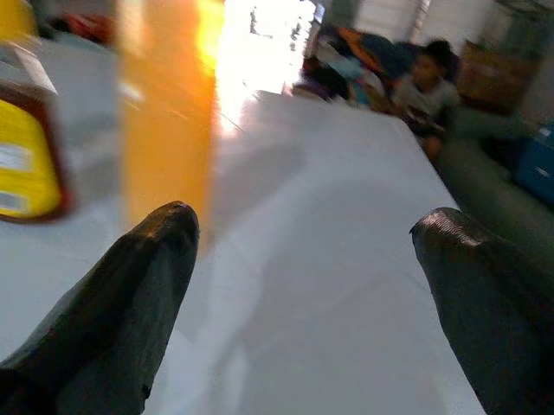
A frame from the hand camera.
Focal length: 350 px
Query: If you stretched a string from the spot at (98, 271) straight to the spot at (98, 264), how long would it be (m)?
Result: 0.003 metres.
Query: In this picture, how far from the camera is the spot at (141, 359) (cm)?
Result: 6.8 centimetres.
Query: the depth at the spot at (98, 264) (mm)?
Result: 67 millimetres.
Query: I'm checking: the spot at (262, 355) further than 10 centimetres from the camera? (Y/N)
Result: Y.
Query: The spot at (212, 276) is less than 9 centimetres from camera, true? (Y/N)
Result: N.
